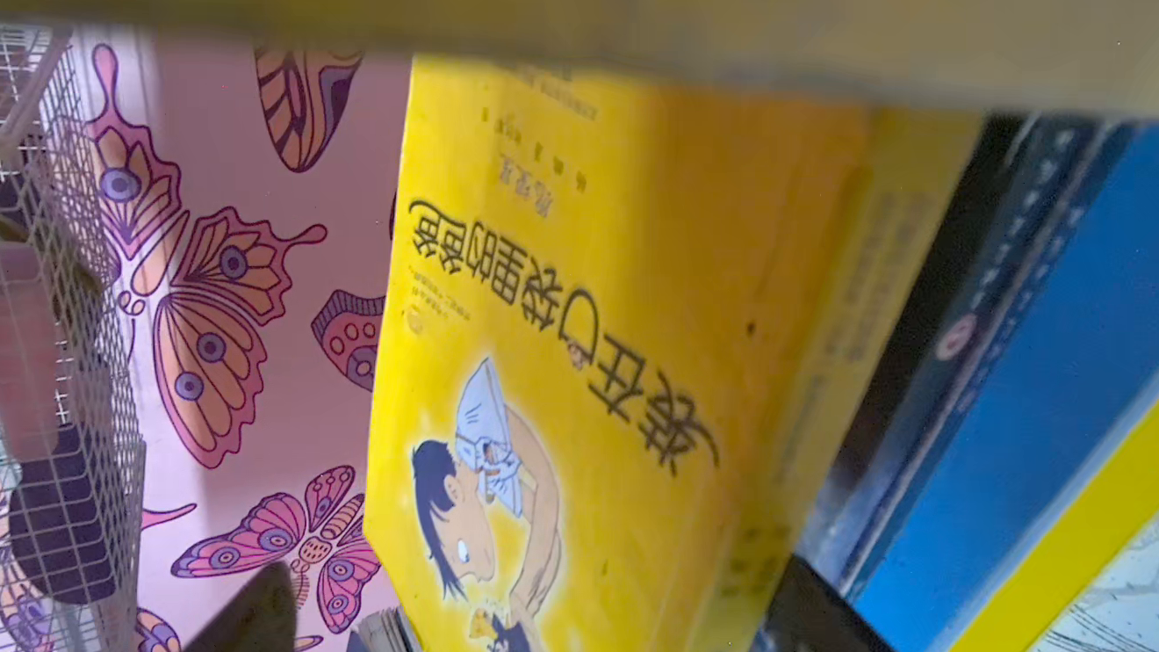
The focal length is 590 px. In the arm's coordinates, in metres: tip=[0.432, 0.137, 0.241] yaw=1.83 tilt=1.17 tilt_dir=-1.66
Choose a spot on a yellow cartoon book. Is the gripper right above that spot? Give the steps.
Yellow cartoon book: at (658, 252)
Where the gripper would land: (637, 555)
Error right in the picture ~ 0.003 m
Error up in the picture ~ 0.051 m
Picture right, in the arm's axes = (cos(yaw), sin(yaw)) = (cos(1.83), sin(1.83)) = (-0.256, 0.967)
Picture up, in the arm's axes = (-sin(yaw), cos(yaw)) = (-0.967, -0.256)
Move = error right * picture right + error up * picture up = 0.003 * (-0.256, 0.967) + 0.051 * (-0.967, -0.256) = (-0.050, -0.010) m
Goal = tip + move = (0.432, 0.137) + (-0.050, -0.010) = (0.382, 0.127) m
Distance to move = sqrt((-0.050)**2 + (-0.010)**2) = 0.051 m
Lined up (within 0.02 m)? 0.051 >= 0.02, so no
